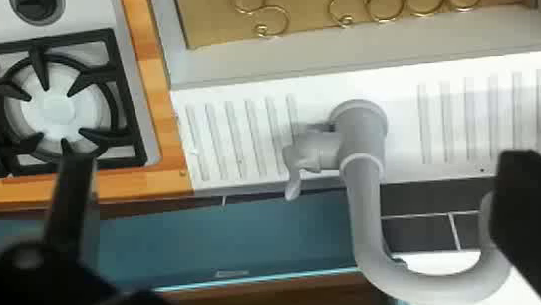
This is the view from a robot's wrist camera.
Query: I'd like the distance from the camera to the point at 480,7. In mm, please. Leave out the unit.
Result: 704
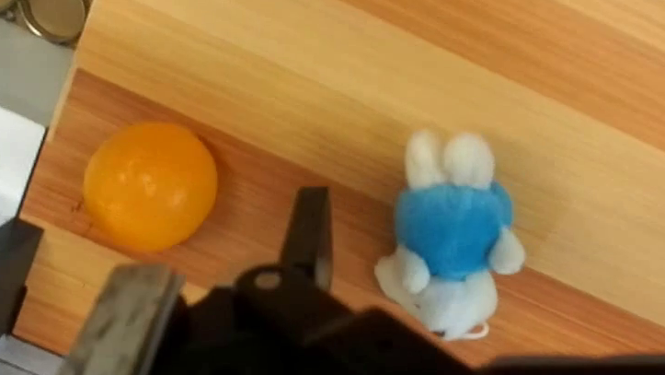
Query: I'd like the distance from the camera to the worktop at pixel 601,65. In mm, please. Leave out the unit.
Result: 231
